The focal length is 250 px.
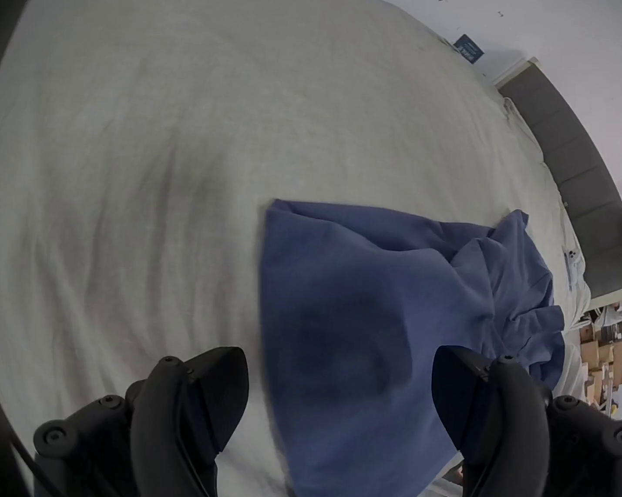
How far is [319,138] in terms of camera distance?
0.168 m

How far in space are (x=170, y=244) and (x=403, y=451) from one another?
18.8 cm

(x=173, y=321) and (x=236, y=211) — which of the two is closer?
(x=173, y=321)

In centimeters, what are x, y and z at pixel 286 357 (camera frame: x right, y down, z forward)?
(-1.4, 5.5, 11.8)

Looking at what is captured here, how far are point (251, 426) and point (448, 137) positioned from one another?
375 mm

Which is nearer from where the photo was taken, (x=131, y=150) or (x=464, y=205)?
(x=131, y=150)

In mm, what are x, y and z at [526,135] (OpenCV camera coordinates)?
(902, -482, 693)

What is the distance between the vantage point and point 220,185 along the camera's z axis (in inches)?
5.01

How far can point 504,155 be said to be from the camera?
41.5cm

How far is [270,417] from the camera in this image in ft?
0.350

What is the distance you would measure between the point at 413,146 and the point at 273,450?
0.275 m

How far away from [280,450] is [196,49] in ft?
0.907

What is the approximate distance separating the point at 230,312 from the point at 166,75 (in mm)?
162

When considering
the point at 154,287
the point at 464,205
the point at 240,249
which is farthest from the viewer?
the point at 464,205

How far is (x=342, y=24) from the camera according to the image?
266 mm

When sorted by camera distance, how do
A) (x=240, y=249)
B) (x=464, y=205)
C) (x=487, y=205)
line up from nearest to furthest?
(x=240, y=249) → (x=464, y=205) → (x=487, y=205)

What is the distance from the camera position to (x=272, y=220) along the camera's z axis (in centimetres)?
13.4

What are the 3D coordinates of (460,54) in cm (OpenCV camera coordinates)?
(69.3, -94.6, 78.6)

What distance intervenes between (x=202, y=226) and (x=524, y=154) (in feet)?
3.016

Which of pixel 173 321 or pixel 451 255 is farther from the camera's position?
pixel 451 255

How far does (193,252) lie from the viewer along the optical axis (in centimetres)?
11.3

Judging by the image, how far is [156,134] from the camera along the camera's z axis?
116mm

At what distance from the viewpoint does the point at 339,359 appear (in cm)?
12.6
